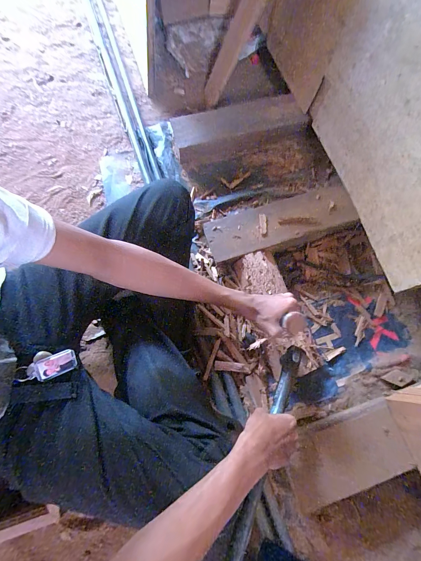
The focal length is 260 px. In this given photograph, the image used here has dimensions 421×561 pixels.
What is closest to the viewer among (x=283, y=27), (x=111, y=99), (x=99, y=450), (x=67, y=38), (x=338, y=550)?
(x=99, y=450)

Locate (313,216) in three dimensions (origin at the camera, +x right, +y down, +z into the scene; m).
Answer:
(0.262, -0.163, 0.658)

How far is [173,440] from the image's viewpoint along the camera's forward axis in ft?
1.31

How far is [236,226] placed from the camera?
0.67 metres

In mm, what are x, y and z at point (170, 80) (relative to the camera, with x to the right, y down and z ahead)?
(-145, -722, 938)

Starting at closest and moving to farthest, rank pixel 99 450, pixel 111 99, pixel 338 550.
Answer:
pixel 99 450 < pixel 338 550 < pixel 111 99

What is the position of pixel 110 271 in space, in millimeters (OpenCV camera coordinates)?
(-150, -14, 387)

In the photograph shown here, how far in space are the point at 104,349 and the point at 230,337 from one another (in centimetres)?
32.1

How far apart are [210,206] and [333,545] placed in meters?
0.81

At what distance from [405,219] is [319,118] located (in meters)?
0.36

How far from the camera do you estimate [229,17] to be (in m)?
0.81

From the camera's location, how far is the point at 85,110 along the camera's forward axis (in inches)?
36.36

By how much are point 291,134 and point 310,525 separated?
0.94 metres

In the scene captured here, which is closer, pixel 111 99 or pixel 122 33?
pixel 111 99

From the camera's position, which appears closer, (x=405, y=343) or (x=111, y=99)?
(x=405, y=343)

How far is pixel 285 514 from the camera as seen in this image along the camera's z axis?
0.52m

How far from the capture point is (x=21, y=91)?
97.5 centimetres

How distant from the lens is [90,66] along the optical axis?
3.310 feet

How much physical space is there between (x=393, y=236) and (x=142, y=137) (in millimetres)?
778

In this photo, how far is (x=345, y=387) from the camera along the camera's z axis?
60.3 cm

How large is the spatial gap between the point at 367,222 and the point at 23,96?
125.4cm

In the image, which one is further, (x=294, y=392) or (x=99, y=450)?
(x=294, y=392)

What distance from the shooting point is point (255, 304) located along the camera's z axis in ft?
1.61
